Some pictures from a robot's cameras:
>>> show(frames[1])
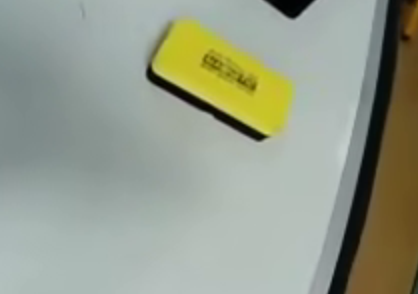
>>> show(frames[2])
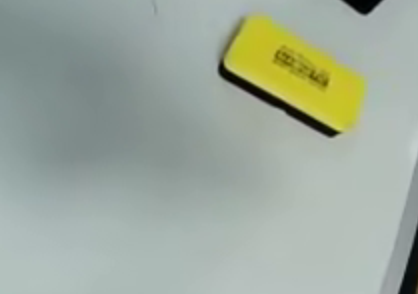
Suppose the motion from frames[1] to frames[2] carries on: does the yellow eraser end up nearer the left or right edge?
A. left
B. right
B
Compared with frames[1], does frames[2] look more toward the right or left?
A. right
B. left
B
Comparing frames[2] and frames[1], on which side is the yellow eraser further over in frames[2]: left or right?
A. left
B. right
B
